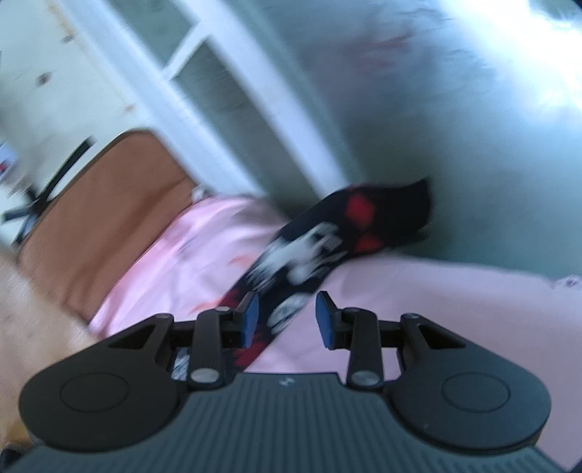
Input: Let me know the depth of the point at (155, 44). I need it in centimetres. Format: JSON
Output: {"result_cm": 29.6}
Input: Report the depth value at the point at (247, 188). I need it in centimetres. Format: JSON
Output: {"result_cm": 47.4}
Input: How far from the camera would you say the point at (89, 327) is in centimetres? Format: JSON
Output: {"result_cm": 31.6}
Input: Estimate how far the point at (89, 327) lies from the point at (247, 188) in the physical scene. I need it in centimetres. Format: JSON
Output: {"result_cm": 36.0}
Input: what is distance between the point at (69, 171) and the point at (407, 35)
I need it in centimetres. Format: JSON
Output: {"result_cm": 46.1}
Input: Depth check: is the point at (407, 35) in front of the point at (69, 171) from the camera's point of view? Format: JSON
Output: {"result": true}
Input: Distance of the point at (410, 277) from the lens in centimetres? Format: JSON
Output: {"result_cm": 21.1}
Input: Not the pixel distance, the real one: how far is the point at (155, 44) from the point at (431, 298) in centimetres? Format: JSON
Output: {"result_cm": 49.3}
